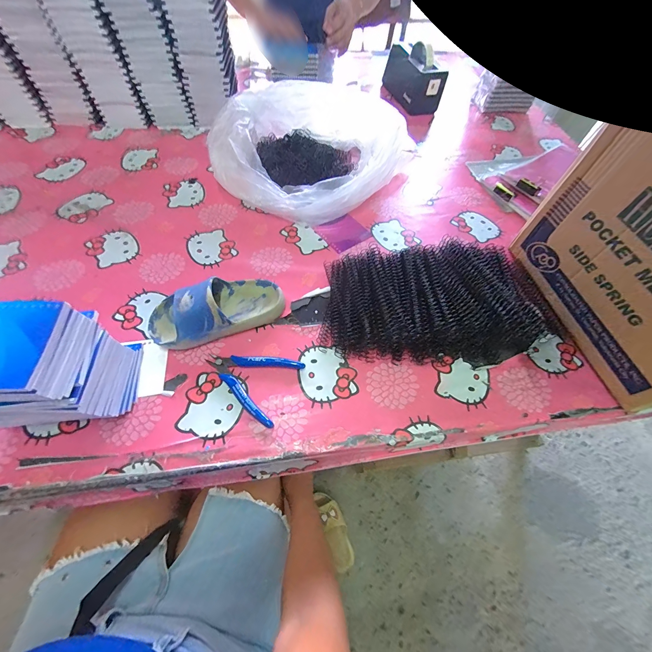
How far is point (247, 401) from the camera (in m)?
0.362
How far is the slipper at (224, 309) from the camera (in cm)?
39.6
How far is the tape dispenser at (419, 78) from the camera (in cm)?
76.6
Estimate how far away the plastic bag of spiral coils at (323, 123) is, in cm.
55.8
